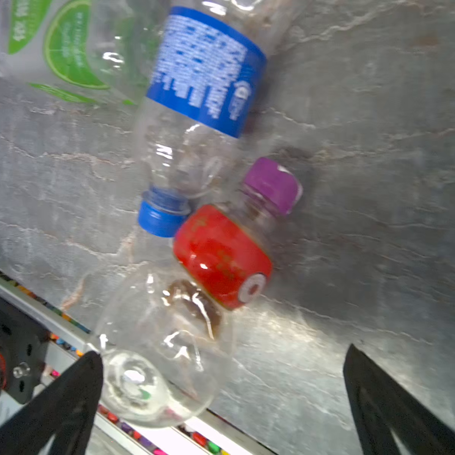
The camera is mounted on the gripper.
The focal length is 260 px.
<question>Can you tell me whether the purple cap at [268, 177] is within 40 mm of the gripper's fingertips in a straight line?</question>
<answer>No.</answer>
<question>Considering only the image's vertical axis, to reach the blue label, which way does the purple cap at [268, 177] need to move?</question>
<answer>Up.</answer>
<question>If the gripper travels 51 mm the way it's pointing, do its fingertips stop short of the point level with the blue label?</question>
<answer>Yes.</answer>
